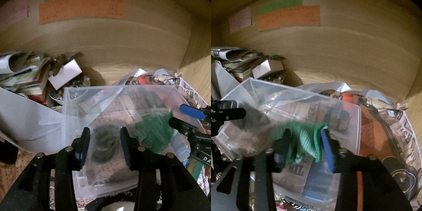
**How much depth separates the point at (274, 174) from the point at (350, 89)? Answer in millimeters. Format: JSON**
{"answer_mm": 160}

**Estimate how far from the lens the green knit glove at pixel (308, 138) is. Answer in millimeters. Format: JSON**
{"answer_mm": 116}

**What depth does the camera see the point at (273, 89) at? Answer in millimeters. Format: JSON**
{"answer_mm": 200}

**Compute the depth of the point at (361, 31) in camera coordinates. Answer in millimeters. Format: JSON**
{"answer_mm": 180}

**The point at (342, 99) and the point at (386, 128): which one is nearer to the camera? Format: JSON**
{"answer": "point at (386, 128)"}

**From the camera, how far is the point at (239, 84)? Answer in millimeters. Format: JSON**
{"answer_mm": 178}

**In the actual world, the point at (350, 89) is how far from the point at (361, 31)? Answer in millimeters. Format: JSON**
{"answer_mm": 174}

